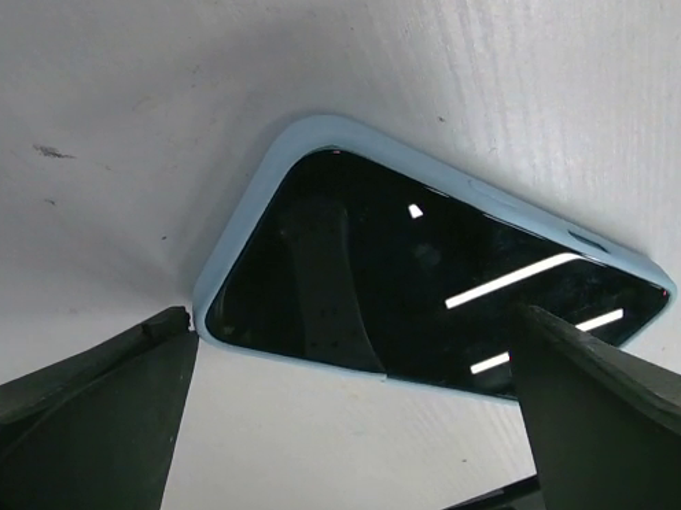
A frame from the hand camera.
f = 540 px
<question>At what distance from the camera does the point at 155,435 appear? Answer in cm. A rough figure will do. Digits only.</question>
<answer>12</answer>
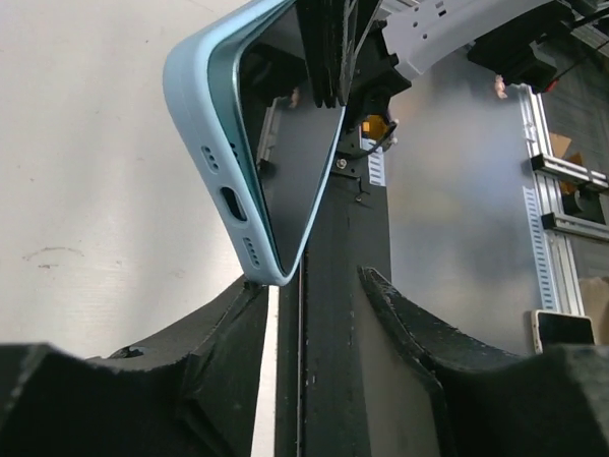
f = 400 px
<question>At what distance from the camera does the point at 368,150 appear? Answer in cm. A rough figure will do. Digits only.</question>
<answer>57</answer>
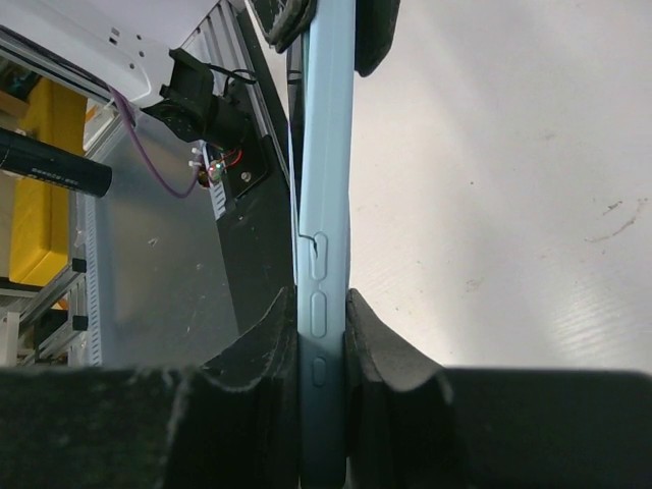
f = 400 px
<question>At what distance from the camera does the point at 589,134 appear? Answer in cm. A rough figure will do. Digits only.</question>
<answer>31</answer>
